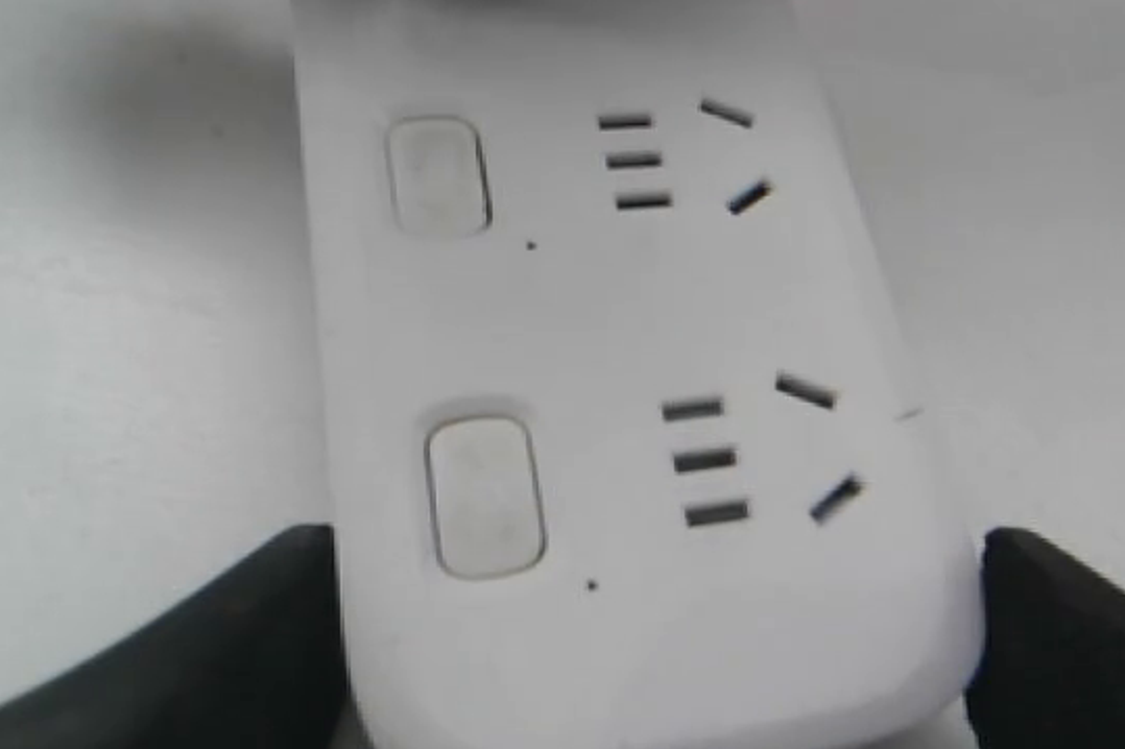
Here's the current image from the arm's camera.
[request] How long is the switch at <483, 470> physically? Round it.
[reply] 2 cm
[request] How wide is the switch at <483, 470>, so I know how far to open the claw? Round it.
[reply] 1 cm
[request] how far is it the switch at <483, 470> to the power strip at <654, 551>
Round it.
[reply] 2 cm
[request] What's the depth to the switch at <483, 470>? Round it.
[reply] 11 cm
